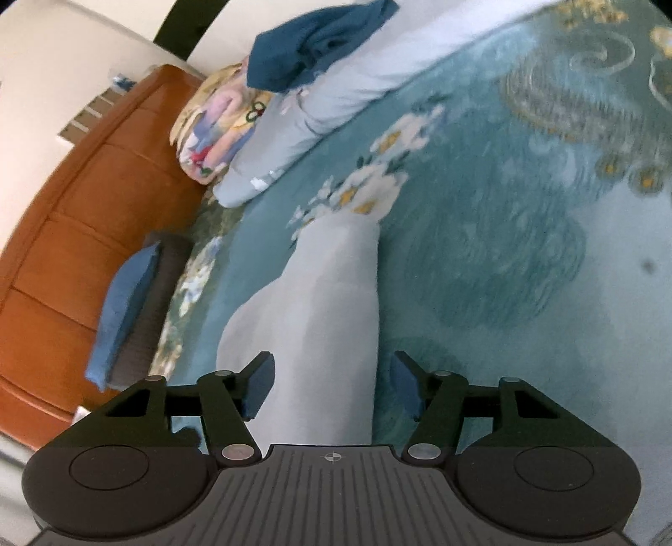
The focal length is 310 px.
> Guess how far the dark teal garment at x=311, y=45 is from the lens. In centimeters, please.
48.6 cm
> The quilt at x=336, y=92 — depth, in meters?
0.372 m
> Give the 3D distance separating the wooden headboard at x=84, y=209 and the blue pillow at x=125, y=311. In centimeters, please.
46.5 cm
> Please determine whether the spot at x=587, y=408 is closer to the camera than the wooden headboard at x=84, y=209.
yes
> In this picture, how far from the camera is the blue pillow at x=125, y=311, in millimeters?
643 mm
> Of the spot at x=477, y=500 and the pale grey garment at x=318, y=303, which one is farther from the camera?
the pale grey garment at x=318, y=303
